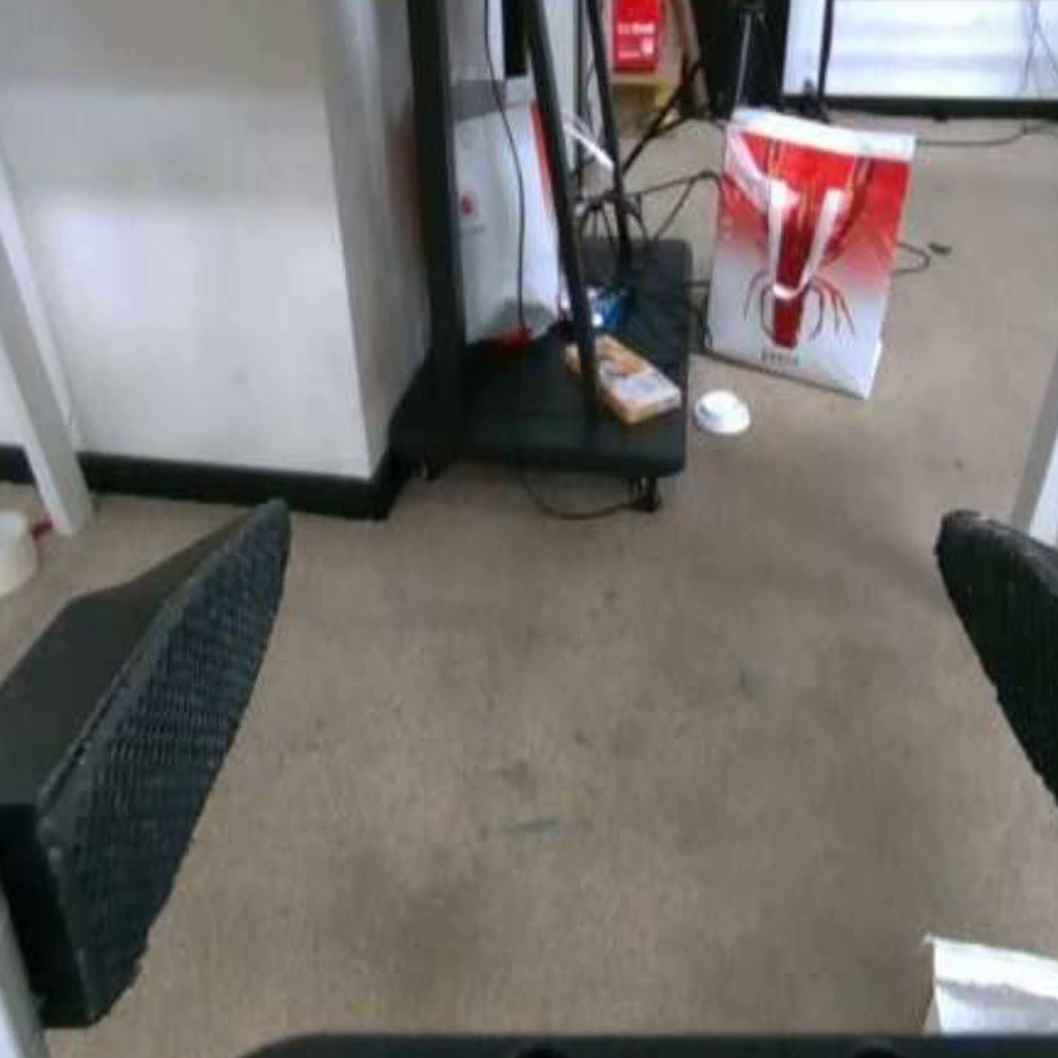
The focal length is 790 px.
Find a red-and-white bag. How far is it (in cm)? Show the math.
Location: (804, 253)
Opposite edges: (715, 236), (891, 268)
Size in the image = sqrt((891 - 715)**2 + (268 - 236)**2) = 179 px
Physical size ~ 28.0 cm
Distance = focal length * physical size / size in the image = 790 * 28.0 / 179 = 123.6 cm
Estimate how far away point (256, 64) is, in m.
0.87
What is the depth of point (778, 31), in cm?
261.5
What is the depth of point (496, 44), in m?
1.32
